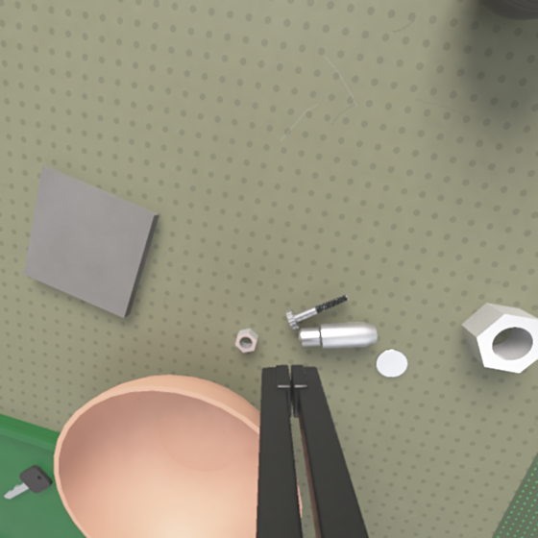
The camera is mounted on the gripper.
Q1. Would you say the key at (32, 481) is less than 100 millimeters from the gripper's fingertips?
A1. No

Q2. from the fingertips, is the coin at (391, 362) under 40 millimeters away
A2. No

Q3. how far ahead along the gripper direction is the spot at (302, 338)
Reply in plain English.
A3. Approx. 27 millimeters.

